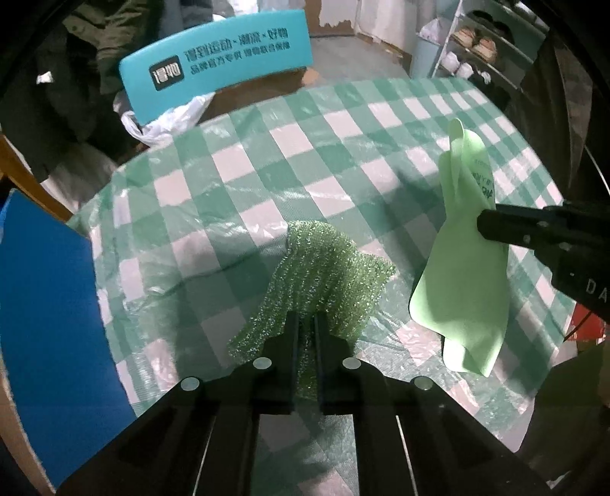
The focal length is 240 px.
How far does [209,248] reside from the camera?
0.528 feet

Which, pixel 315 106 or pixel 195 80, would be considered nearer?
pixel 315 106

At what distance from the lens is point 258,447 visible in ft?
0.37

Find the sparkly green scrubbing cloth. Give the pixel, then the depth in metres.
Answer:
(324, 274), 0.139 metres

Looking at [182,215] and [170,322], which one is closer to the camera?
[170,322]

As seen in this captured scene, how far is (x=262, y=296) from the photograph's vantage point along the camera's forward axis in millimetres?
155

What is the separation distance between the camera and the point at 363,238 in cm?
17.8

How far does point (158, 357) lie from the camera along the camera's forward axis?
0.12 m

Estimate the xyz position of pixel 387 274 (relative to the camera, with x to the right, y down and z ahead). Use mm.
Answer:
(55, 11, 145)

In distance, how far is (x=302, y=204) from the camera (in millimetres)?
182

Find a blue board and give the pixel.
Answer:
[42, 323]

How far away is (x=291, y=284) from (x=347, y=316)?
3.8cm

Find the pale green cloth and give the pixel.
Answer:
(466, 267)

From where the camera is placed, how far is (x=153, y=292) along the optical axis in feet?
0.45

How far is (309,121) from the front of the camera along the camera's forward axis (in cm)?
20.3

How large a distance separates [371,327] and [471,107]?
0.37 metres

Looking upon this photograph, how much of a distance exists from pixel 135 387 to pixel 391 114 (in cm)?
35.7

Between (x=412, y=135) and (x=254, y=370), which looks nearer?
(x=254, y=370)

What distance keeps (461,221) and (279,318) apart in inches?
5.00

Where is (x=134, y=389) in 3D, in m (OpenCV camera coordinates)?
(-0.126, 0.099, 0.119)
